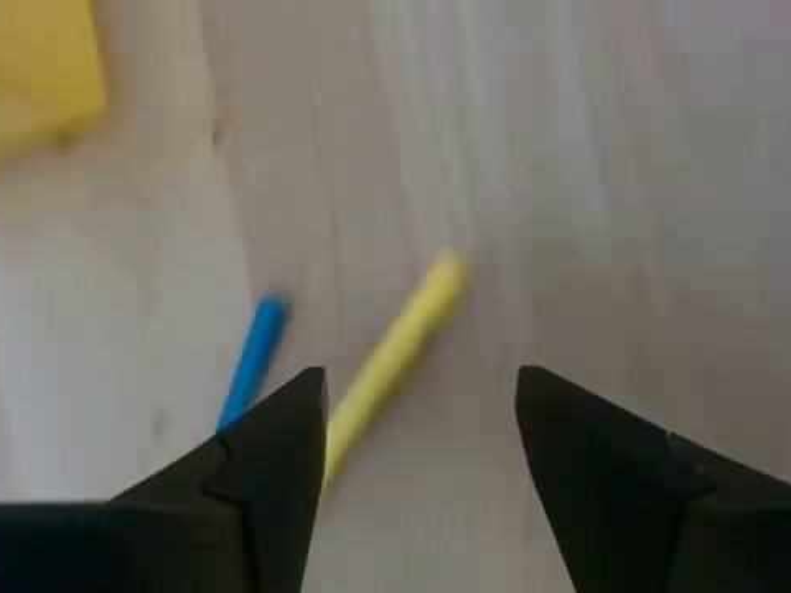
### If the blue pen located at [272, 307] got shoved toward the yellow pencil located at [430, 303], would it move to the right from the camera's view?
yes

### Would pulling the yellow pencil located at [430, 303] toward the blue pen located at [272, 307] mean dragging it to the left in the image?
yes

